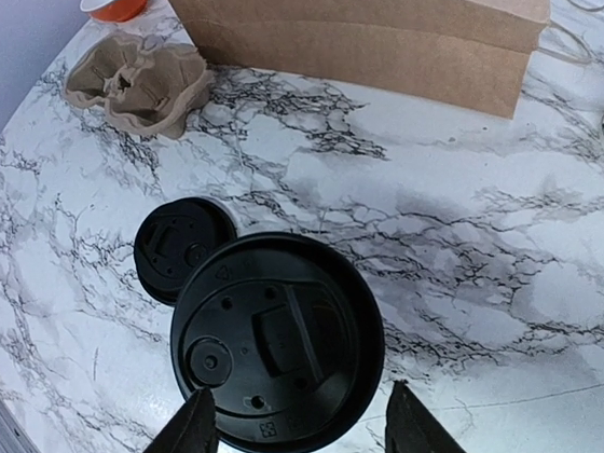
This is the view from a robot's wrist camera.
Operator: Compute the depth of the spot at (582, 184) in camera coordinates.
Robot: 23.7 centimeters.
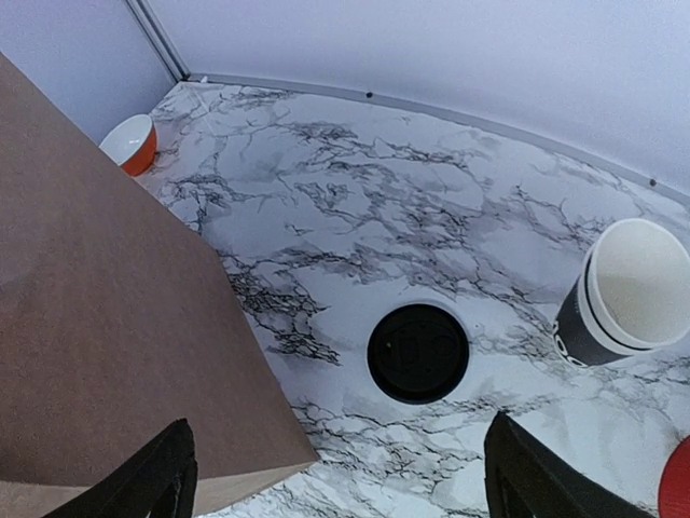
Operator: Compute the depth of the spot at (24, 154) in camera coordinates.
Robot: 12.9 centimeters.
